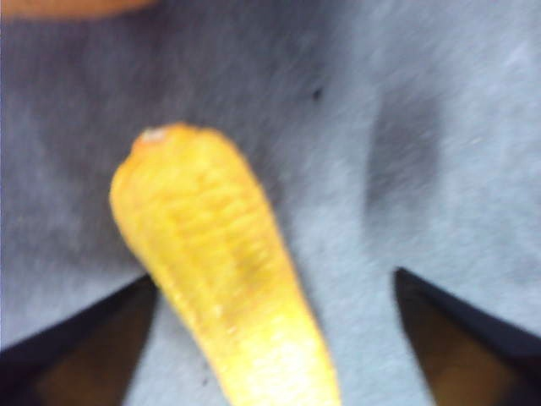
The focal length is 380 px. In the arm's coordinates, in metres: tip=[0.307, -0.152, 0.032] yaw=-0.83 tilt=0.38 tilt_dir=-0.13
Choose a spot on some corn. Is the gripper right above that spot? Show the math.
Corn: at (219, 271)
Where the gripper would land: (259, 263)
Offset right in the picture ≈ -0.022 m
Offset up in the picture ≈ 0.010 m, after correcting for the viewing angle (in raw pixels, the point is below the landing spot)
Picture right, in the arm's axes = (cos(yaw), sin(yaw)) = (cos(-0.83), sin(-0.83)) = (0.675, -0.738)
Picture up, in the arm's axes = (-sin(yaw), cos(yaw)) = (0.738, 0.675)
Move = offset right × picture right + offset up × picture up = -0.022 × (0.675, -0.738) + 0.010 × (0.738, 0.675) = (-0.007, 0.023) m
New position = tip + move = (0.307, -0.152) + (-0.007, 0.023) = (0.300, -0.129) m
Length of the move = √((-0.007)² + 0.023²) = 0.024 m
Lined up (within 0.02 m)? 0.024 ≥ 0.02, so no
